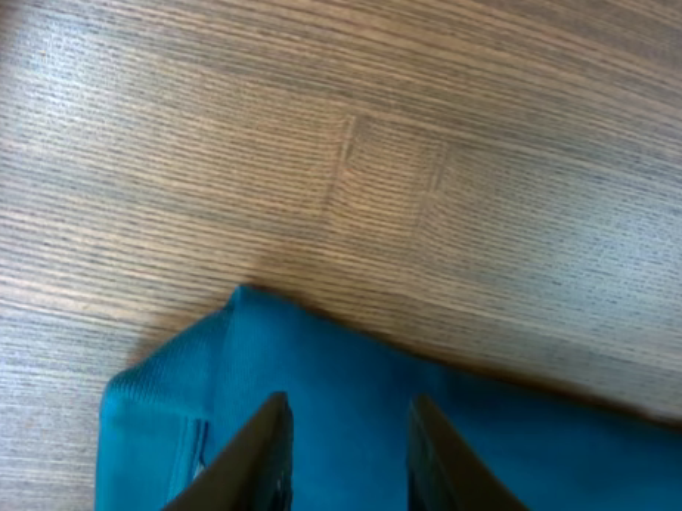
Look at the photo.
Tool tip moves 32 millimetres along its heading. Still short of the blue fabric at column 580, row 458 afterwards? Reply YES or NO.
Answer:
YES
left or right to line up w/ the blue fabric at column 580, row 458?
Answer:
right
